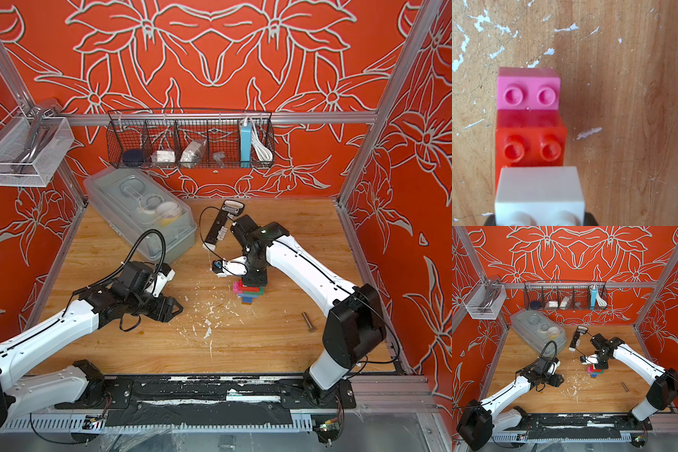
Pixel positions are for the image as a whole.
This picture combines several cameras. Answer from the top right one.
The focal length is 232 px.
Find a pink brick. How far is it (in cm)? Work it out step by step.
Position in the image: (529, 88)
Opposite edges: (496, 88), (559, 89)
Size in pixels = sqrt((559 - 496)**2 + (89 - 88)**2) = 63 px
Actual size ~ 3.2 cm
Distance = focal length * actual size / size in pixels = 232 * 3.2 / 63 = 11.8 cm
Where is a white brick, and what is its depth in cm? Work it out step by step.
Position in the image: (541, 196)
Opposite edges: (496, 221), (583, 221)
Size in pixels = 583 - 496 = 87 px
Actual size ~ 3.2 cm
Distance = focal length * actual size / size in pixels = 232 * 3.2 / 87 = 8.5 cm
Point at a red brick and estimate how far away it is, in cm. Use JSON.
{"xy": [530, 143], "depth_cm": 10.7}
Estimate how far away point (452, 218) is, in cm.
25.4
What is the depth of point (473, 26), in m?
0.194
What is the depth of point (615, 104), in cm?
23.6
